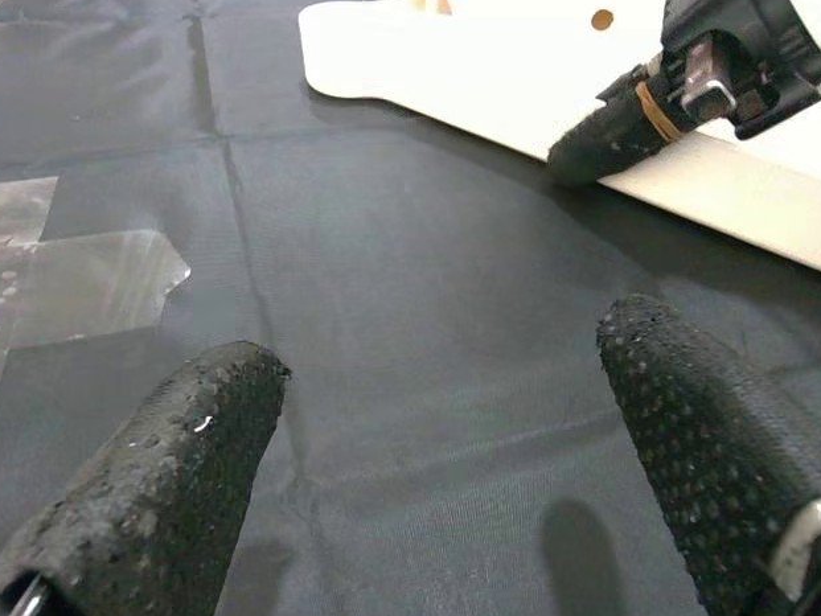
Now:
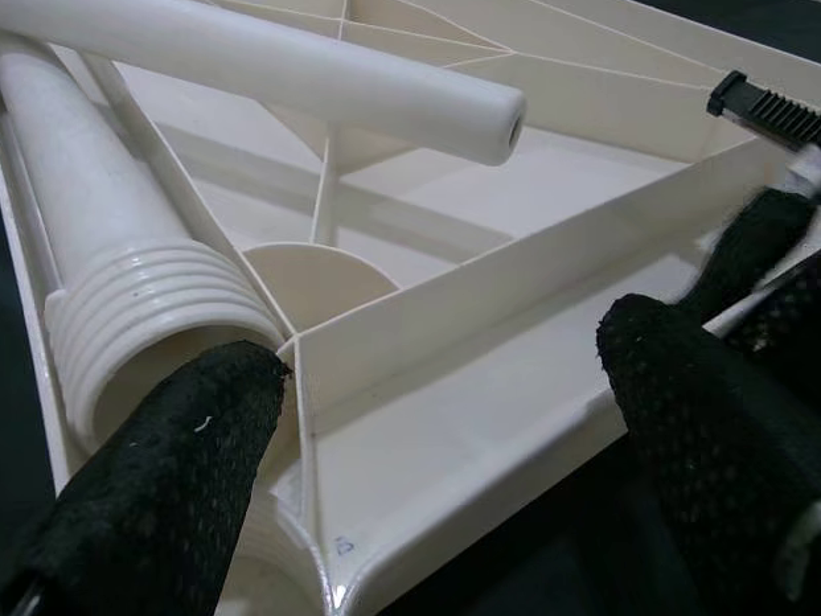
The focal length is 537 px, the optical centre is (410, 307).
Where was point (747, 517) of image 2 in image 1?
on the gripper
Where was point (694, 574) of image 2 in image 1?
on the gripper
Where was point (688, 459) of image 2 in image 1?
on the gripper
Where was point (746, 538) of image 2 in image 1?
on the gripper
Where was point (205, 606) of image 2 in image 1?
on the gripper
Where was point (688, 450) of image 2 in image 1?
on the gripper
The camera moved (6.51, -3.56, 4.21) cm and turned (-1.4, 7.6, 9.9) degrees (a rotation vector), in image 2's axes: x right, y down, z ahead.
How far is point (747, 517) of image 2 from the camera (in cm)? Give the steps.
In image 1: it moves with the camera, so can't triangulate
Depth ≈ 6.1 cm
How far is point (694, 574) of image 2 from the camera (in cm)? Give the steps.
In image 1: it moves with the camera, so can't triangulate
Depth ≈ 6.8 cm
